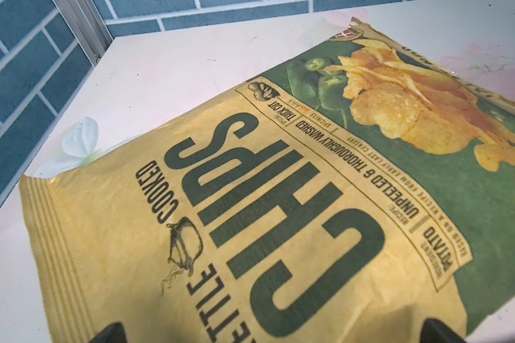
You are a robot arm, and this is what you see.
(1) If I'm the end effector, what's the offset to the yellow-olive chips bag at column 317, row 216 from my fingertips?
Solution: 2.0 cm to the right, 1.4 cm up, 3.7 cm forward
